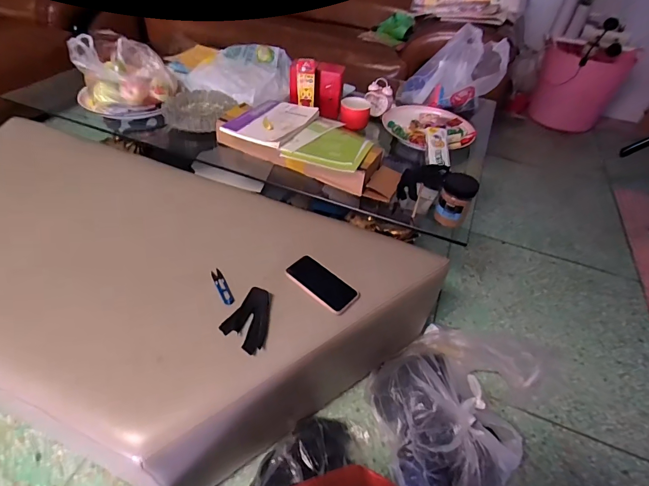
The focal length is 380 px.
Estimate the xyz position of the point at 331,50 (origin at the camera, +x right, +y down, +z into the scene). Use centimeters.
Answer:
(3.8, -112.6, 221.8)

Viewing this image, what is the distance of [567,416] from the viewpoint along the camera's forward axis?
108.1 centimetres

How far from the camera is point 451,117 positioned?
1.36m

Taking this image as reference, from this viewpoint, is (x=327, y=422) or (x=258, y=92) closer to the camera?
(x=327, y=422)

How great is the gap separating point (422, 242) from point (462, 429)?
3.122 ft

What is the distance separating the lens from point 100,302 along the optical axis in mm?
749

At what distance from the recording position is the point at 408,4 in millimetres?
2295

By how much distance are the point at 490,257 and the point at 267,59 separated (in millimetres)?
1193

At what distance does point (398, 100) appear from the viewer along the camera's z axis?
1523 millimetres

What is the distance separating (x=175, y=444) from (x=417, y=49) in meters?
2.03

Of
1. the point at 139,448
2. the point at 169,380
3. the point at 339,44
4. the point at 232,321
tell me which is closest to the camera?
the point at 139,448

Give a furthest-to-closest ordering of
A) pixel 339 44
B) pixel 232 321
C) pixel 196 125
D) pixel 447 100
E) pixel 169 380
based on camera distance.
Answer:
1. pixel 339 44
2. pixel 447 100
3. pixel 196 125
4. pixel 232 321
5. pixel 169 380

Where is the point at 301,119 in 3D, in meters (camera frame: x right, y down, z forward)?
(-0.070, -0.368, 1.127)

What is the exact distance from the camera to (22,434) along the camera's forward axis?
0.89m

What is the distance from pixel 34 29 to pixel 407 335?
2271mm

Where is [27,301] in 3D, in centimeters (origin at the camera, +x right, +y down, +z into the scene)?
(-56.2, 11.1, 71.9)

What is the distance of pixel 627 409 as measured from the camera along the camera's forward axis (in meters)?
1.13

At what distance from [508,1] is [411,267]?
2.07m

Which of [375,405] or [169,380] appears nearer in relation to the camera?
[169,380]

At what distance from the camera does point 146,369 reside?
0.66 metres

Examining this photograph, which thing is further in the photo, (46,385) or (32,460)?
(32,460)

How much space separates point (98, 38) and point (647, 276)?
245.8cm

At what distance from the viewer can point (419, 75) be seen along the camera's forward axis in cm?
150.5
